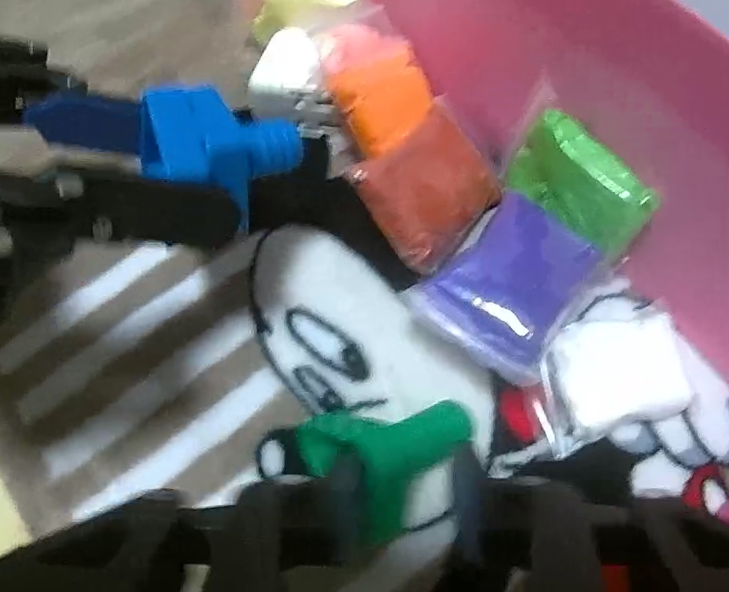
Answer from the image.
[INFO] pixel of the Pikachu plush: Pikachu plush not found
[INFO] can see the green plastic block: yes
